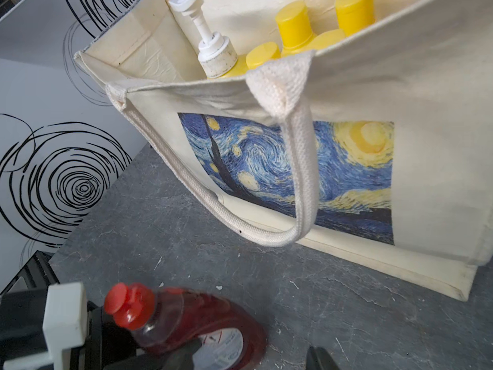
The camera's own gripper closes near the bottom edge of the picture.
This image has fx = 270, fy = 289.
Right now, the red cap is 0.132 meters from the gripper tips.
